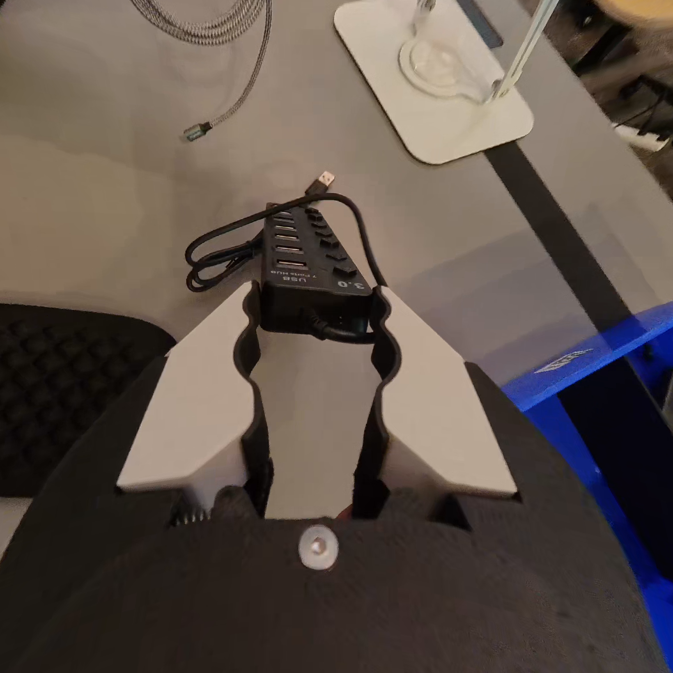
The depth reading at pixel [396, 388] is 0.085 meters.
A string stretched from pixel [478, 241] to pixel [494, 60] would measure 0.243 meters.
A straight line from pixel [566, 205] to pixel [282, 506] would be 0.409 meters long.
